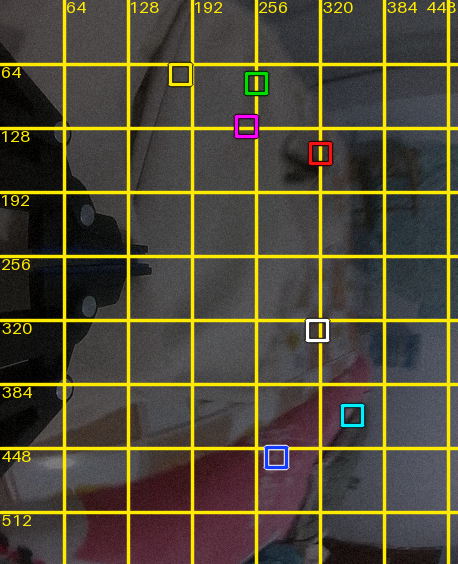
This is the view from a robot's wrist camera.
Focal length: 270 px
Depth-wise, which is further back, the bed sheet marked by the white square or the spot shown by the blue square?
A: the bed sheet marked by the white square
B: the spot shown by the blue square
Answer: A
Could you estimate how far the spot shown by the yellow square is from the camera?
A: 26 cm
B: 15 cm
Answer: B
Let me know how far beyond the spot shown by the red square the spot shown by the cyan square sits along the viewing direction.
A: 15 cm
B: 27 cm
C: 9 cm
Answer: B
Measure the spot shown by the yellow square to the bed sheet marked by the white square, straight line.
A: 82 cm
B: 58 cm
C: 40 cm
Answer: C
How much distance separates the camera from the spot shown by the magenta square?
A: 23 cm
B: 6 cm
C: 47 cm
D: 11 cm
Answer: A
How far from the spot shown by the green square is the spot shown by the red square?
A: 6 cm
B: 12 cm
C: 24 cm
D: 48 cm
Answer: B
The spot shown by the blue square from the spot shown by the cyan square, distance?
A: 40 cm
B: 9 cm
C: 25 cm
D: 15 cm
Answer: A
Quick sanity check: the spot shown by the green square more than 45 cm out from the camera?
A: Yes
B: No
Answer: B
